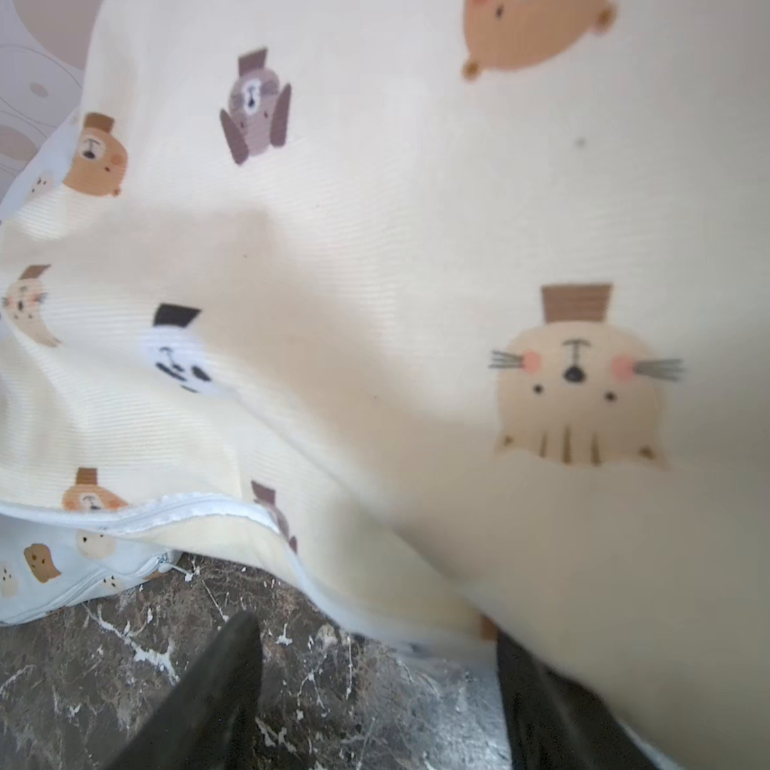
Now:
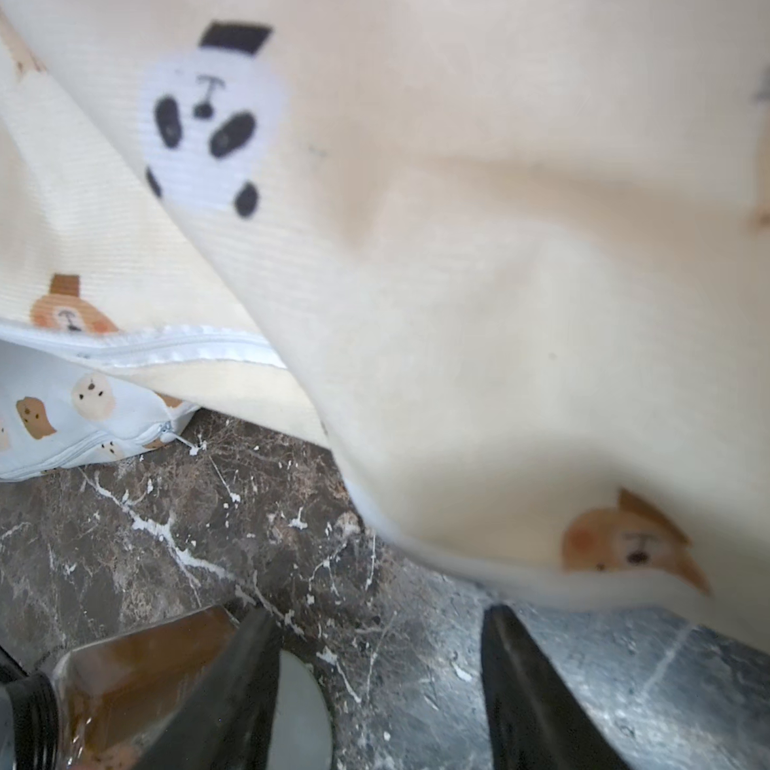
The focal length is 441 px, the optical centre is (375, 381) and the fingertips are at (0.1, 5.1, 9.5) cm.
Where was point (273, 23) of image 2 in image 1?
[201, 307]
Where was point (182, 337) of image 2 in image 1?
[177, 502]
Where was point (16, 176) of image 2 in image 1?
[51, 399]
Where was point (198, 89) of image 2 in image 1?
[160, 353]
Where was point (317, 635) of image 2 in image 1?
[308, 751]
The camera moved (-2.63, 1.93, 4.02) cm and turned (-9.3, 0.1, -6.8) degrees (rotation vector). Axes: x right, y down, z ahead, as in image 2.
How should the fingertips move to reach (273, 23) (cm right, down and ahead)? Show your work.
In image 1: (201, 307)
Lens distortion: small
Corrected for the turn = (201, 307) rotated by (9.3, -0.1, 6.8) degrees = (207, 209)
Shift in y = 209 - 23 = 186 px
Pixels from centre = 209 - 381 = -172 px
Depth = (focal length * move down - pixels from centre * move ahead) / shift = (441 * 1.93 - (-172) * 4.02) / 186 = (851.13 - (-691.44)) / 186 = 1542.57 / 186 = 8.3 cm
Right of the camera ≈ -1.9 cm
Down from the camera ≈ -6.3 cm
Offset = (right, down, depth) - fingertips = (-1.9, -6.3, 8.3) - (0.1, 5.1, 9.5) = (-2.0, -11.4, -1.2) cm
If I closed now, would that point be between the fingertips? no
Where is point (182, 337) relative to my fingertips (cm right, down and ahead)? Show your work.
In image 1: (177, 502)
Lens distortion: small, but non-square pixels can throw off triangulation
Depth by eye ≈ 13.2 cm
Right of the camera = (x - centre x) * depth / focal length = (182 - 375) * 13.2 / 441 = -5.8 cm
Down from the camera = (y - centre y) * depth / focal length = (337 - 381) * 13.2 / 441 = -1.3 cm
Offset = (right, down, depth) - fingertips = (-5.8, -1.3, 13.2) - (0.1, 5.1, 9.5) = (-5.9, -6.4, 3.7) cm
If I closed now, would that point be between the fingertips? no
